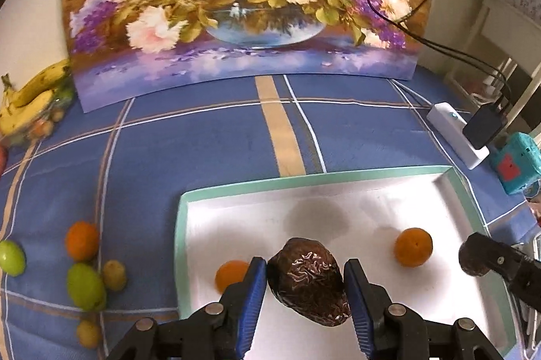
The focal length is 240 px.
In the image, going from the white tray at (350, 212) to the dark wrinkled avocado, is the direction up or down?
down
in this photo, which way does the blue cloth at (204, 144) have to slide to end up at the dark wrinkled avocado: right or left?
right
The white tray at (350, 212) stays put while the dark wrinkled avocado is moved to it. Is that move closer to the camera or farther from the camera?
farther
Using the wrist camera's axes, express the position of the blue cloth at (204, 144) relative to the white tray at (350, 212) as left/right, up/down and forward/back distances. I need it in cm. No need to be exact.
15 cm to the left, 7 cm up, 1 cm forward
